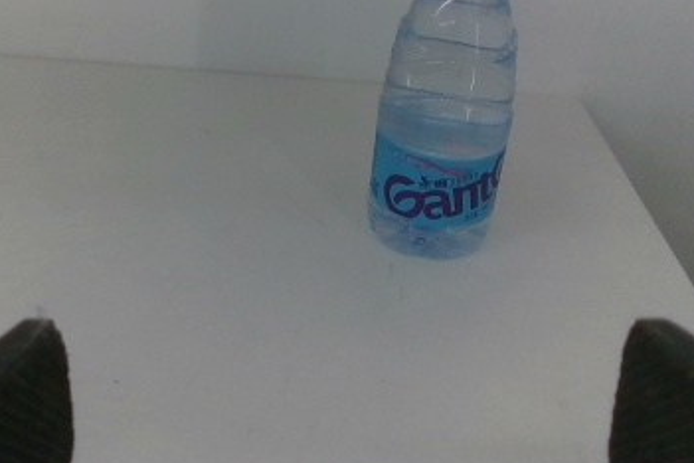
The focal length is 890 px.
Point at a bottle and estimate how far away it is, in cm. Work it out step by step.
Position in the image: (443, 121)
Edge pixels: (388, 75), (512, 99)
Size in pixels = sqrt((512 - 388)^2 + (99 - 75)^2) = 126 px
Actual size ≈ 5.9 cm
Depth = focal length * actual size / size in pixels = 890 * 5.9 / 126 = 41.7 cm
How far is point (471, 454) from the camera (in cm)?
33.3
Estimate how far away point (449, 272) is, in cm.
43.9
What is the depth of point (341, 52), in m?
0.63
